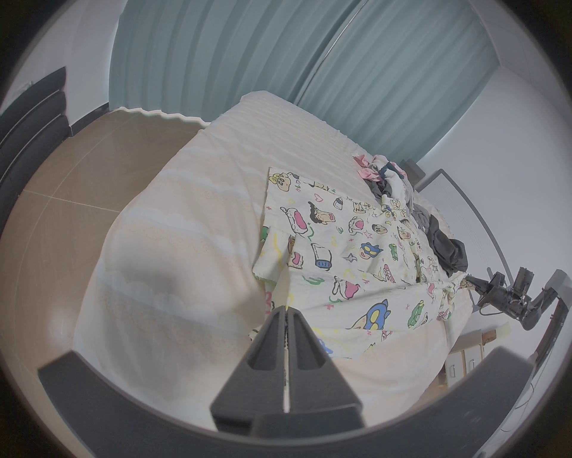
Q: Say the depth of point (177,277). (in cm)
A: 11.4 centimeters
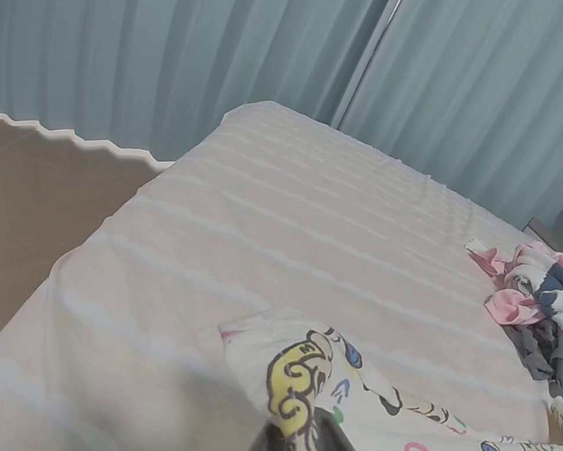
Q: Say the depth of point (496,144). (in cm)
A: 116.1 centimeters
